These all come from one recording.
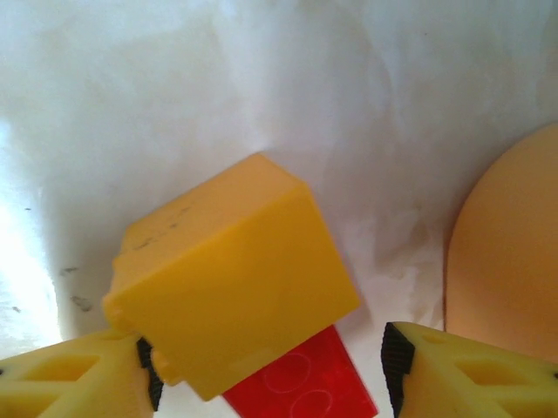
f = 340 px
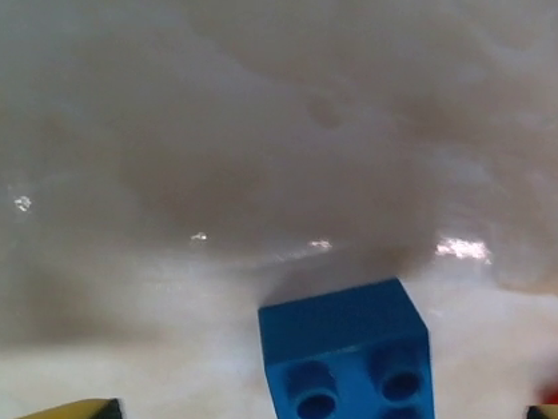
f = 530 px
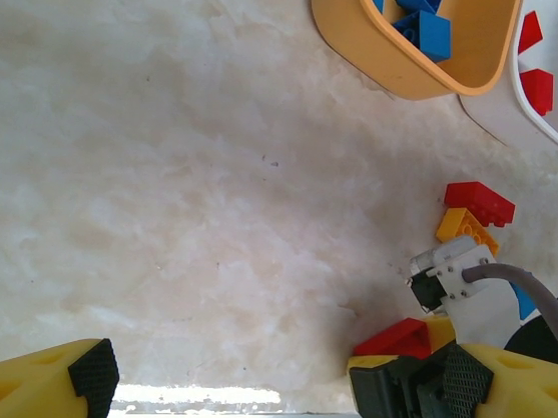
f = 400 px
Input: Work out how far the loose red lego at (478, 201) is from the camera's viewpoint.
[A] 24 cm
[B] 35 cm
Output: B
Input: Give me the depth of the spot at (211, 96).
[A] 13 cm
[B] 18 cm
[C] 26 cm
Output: C
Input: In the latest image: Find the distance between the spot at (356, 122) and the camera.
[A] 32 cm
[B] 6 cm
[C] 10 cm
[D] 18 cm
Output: A
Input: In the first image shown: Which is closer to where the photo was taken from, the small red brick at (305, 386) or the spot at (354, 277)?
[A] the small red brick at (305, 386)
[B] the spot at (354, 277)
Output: A
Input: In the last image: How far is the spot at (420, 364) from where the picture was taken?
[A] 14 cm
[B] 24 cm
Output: B
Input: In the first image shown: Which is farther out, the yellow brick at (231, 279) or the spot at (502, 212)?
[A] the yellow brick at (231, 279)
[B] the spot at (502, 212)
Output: B
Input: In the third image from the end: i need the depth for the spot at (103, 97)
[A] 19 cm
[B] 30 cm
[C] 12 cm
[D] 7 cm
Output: D
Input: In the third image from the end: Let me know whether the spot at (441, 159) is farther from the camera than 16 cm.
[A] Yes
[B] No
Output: B
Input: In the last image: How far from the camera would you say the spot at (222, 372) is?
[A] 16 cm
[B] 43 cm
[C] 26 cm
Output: C
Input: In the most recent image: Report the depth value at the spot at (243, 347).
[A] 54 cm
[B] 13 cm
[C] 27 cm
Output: C
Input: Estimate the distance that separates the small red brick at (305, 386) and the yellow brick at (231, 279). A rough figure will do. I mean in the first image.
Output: 5 cm
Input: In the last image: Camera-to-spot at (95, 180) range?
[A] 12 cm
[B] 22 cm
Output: B
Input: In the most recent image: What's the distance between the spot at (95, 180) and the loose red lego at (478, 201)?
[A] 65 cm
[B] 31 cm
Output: B
